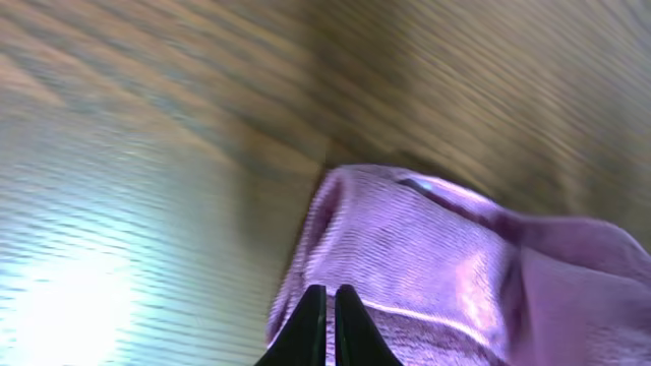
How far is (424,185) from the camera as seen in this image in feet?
0.626

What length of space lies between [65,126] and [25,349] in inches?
3.78

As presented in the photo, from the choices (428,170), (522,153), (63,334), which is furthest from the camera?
(522,153)

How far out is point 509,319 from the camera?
0.207 metres

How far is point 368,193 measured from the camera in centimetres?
17.8

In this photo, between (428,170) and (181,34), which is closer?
(181,34)

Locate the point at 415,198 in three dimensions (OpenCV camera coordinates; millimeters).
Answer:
(49, 8, 185)

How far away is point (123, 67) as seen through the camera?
5.63 inches

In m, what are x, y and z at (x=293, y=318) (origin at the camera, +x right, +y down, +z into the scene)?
(-0.008, 0.029, 0.072)

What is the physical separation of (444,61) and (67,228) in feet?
0.694

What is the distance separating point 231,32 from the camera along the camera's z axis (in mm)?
157

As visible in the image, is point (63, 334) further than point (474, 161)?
No

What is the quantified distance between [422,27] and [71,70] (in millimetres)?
176

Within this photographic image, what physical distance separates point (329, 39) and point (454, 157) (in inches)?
4.04

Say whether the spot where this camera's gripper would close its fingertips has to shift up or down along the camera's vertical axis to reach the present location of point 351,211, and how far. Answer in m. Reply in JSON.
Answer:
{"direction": "up", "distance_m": 0.019}

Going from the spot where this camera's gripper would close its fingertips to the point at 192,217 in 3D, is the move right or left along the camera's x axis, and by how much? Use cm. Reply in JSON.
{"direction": "left", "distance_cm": 6.3}

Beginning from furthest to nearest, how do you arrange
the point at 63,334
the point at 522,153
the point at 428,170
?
the point at 522,153 → the point at 428,170 → the point at 63,334

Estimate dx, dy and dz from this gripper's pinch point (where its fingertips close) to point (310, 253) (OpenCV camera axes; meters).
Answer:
(-0.008, 0.002, 0.076)

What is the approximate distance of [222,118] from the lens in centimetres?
15.8

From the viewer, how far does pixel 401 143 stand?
19.1 centimetres

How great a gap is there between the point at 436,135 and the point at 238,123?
0.116 m

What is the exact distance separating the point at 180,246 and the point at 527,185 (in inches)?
8.72

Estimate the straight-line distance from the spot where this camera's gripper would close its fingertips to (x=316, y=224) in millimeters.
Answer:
79

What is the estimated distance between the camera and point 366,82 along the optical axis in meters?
0.182

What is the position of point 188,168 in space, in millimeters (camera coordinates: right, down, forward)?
(-65, -7, 155)

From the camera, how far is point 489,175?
21.5cm

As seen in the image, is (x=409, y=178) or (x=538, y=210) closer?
(x=409, y=178)
